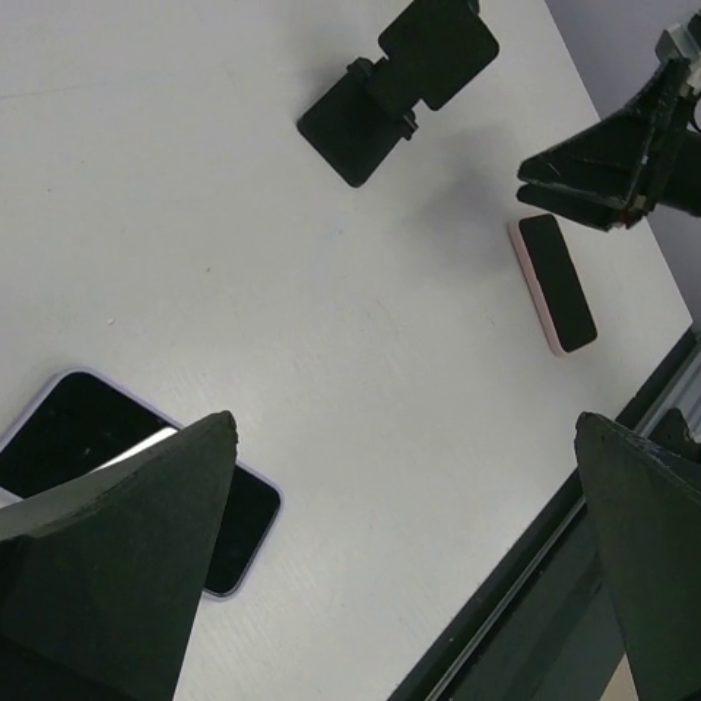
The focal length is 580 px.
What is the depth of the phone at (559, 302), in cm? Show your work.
Real span: about 14.5 cm
Edges: (530, 218), (577, 350)
Apparent span = sqrt((577 - 530)^2 + (350 - 218)^2) = 140 px
Depth = focal length * real span / apparent span = 580 * 14.5 / 140 = 60.1 cm
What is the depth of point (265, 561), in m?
0.359
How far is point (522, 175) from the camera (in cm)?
41.1
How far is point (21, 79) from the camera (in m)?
0.331
